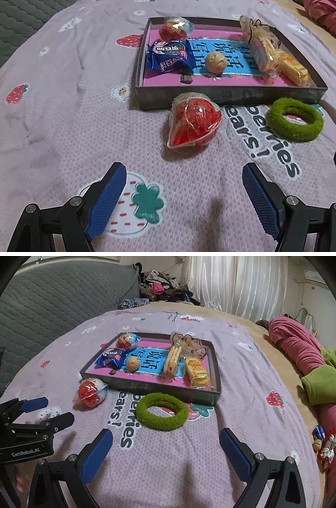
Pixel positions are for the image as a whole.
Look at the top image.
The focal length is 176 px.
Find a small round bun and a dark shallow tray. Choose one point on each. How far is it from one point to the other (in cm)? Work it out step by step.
Small round bun: pixel (216, 61), depth ~ 24.2 cm
Dark shallow tray: pixel (228, 94), depth ~ 21.6 cm
Difference in the image plane ~ 5.3 cm
Depth difference = 24.2 - 21.6 = 2.6 cm
Total distance = sqrt(difference in the image plane**2 + depth difference**2) = sqrt(5.3**2 + 2.6**2) = 5.9 cm
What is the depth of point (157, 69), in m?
0.249
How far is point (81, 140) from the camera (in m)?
0.169
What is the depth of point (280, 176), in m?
0.157
